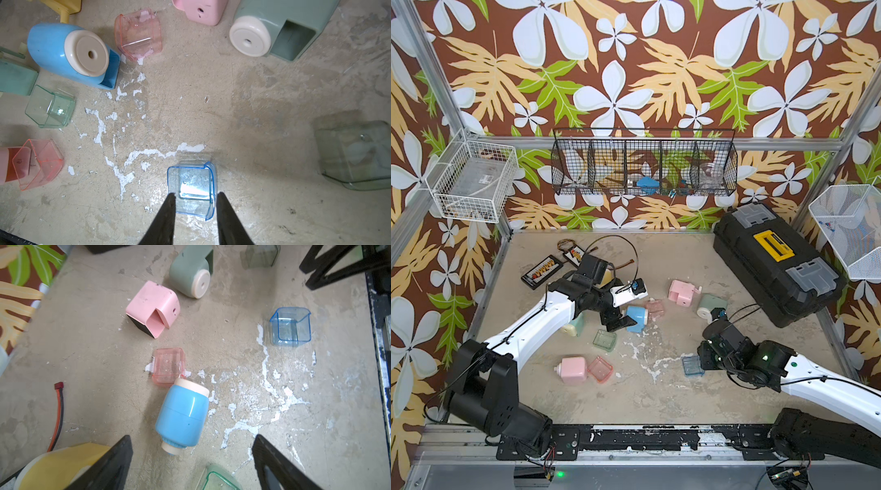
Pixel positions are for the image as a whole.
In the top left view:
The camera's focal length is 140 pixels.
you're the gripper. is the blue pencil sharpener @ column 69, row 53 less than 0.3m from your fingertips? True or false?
true
